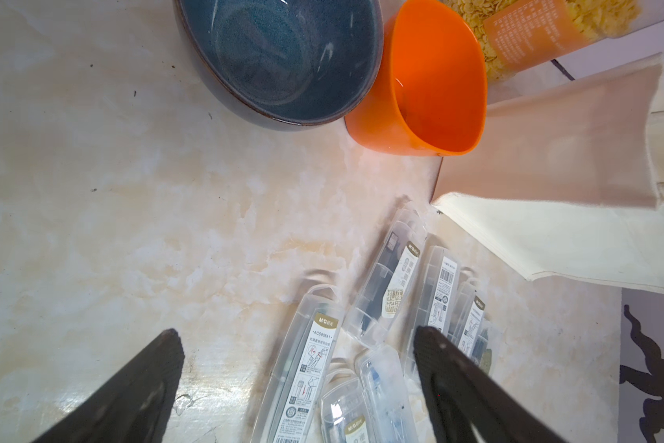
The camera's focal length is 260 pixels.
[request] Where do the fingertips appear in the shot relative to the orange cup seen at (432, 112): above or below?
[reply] below
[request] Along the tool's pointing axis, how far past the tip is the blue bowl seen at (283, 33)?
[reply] approx. 18.8 centimetres
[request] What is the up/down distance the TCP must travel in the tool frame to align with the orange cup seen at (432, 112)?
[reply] up: 4.0 centimetres
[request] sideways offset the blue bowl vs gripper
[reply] left: 1.0 centimetres
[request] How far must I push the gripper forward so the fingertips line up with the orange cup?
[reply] approx. 21.0 centimetres
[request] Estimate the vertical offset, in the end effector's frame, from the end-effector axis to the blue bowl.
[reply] up: 10.3 centimetres
